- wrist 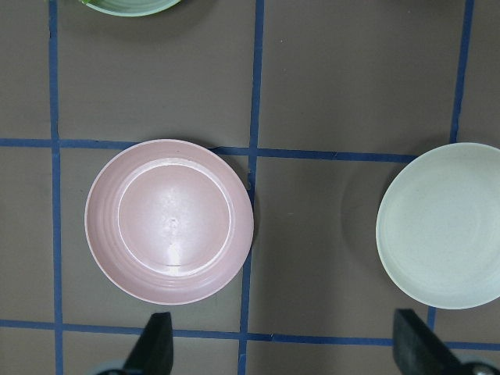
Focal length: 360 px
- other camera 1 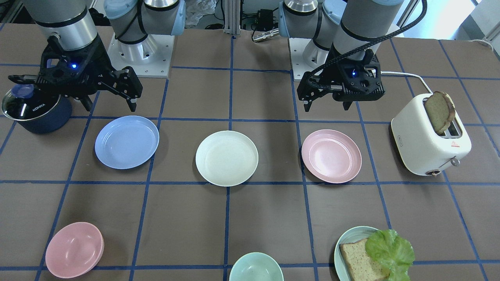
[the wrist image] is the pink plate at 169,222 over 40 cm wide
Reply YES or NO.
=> NO
